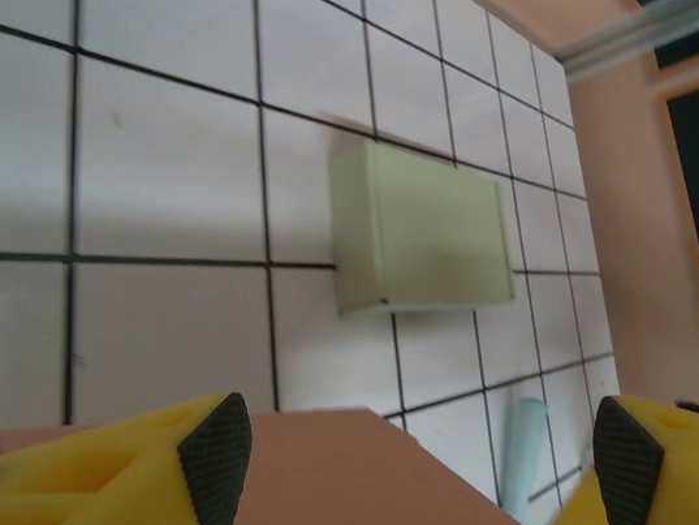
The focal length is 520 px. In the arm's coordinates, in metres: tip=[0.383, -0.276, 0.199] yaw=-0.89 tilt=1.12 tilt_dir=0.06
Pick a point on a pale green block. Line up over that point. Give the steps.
Pale green block: at (418, 222)
Where the gripper would land: (66, 419)
Offset right in the picture ≈ 0.167 m
Offset up in the picture ≈ 0.126 m
Picture right, in the arm's axes = (cos(yaw), sin(yaw)) = (cos(-0.89), sin(-0.89)) = (0.629, -0.777)
Picture up, in the arm's axes = (-sin(yaw), cos(yaw)) = (0.777, 0.629)
Move = offset right × picture right + offset up × picture up = 0.167 × (0.629, -0.777) + 0.126 × (0.777, 0.629) = (0.203, -0.051) m
Goal = tip + move = (0.383, -0.276) + (0.203, -0.051) = (0.586, -0.327) m
Distance to move = √(0.203² + (-0.051)²) = 0.209 m
Lined up already (within 0.02 m)? 0.209 ≥ 0.02, so no
